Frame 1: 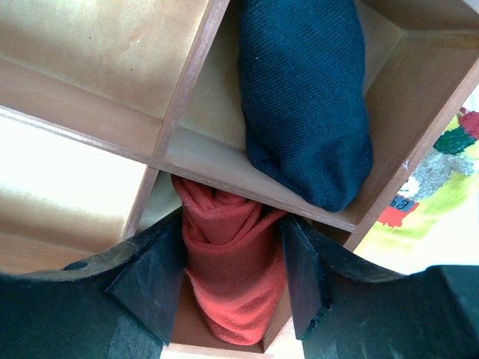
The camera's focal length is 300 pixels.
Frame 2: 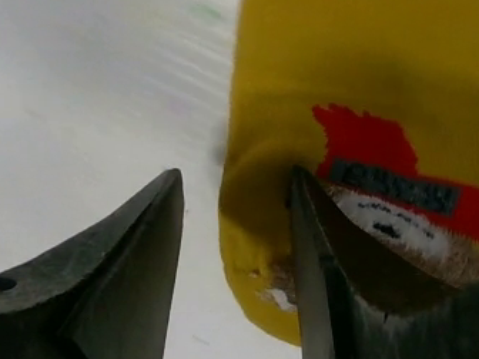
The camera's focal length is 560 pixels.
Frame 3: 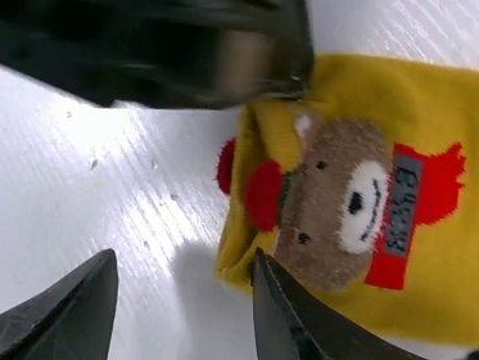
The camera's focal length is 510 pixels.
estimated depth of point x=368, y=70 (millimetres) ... 157
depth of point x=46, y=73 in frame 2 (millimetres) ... 176
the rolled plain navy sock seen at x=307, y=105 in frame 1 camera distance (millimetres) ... 102
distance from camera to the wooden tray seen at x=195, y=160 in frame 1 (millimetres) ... 106
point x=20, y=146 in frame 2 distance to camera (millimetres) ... 201
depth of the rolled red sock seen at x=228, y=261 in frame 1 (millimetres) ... 120
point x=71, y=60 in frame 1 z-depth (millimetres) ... 113
